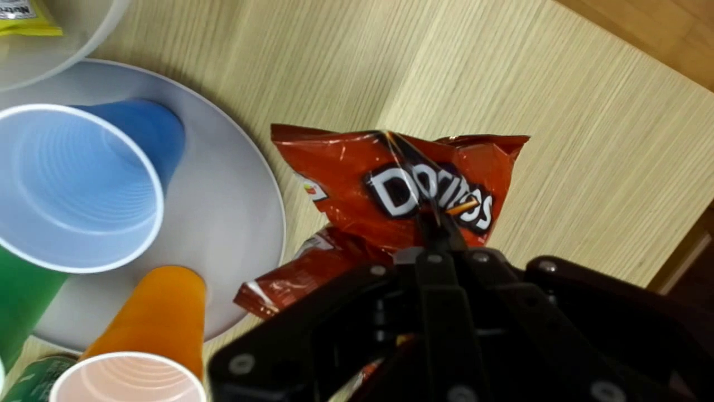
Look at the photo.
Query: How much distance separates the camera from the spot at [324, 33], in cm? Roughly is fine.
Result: about 31 centimetres
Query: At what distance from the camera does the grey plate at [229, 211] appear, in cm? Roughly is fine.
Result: about 35 centimetres
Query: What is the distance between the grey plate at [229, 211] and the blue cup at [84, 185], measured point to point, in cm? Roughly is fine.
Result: about 11 centimetres
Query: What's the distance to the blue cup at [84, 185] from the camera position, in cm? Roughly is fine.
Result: about 26 centimetres
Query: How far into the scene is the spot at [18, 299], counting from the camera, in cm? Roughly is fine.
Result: about 27 centimetres
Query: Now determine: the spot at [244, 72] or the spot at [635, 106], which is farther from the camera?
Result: the spot at [635, 106]
